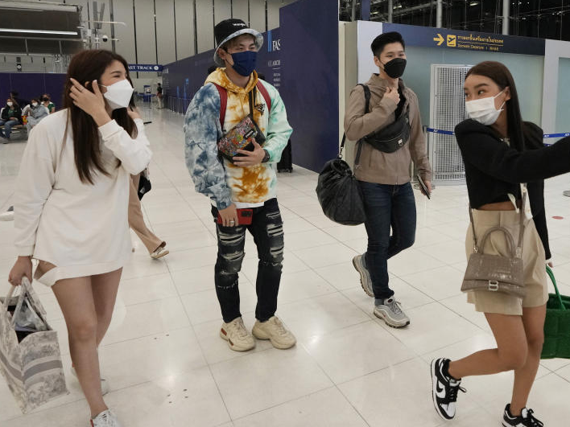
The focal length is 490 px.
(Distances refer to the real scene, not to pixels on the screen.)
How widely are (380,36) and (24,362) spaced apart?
219cm

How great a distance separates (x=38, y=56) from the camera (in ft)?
67.3

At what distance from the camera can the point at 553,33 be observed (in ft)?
55.9

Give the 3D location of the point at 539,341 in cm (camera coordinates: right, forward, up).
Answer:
(88, 165, -44)

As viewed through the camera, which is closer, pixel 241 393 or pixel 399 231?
pixel 241 393

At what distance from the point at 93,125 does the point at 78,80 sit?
0.49ft

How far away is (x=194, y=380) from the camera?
2356 millimetres

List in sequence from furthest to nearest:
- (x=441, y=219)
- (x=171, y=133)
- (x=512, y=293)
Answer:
(x=171, y=133), (x=441, y=219), (x=512, y=293)

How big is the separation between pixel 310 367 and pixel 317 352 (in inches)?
6.0

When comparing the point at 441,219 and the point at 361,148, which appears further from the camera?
the point at 441,219

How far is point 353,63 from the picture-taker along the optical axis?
276 inches

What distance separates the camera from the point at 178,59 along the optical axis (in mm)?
30399

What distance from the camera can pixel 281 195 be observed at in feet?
22.1

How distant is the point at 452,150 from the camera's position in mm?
7240

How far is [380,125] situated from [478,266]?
1123mm

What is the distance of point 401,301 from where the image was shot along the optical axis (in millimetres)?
3185

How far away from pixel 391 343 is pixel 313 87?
5.87m

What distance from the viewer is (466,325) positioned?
9.20 feet

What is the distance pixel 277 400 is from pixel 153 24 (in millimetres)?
30813

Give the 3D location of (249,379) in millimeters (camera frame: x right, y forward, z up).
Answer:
(-170, 2344, -795)

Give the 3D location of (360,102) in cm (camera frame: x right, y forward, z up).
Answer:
(40, 256, 58)

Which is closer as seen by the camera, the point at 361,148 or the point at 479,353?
the point at 479,353

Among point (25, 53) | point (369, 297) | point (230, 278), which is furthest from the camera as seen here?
point (25, 53)
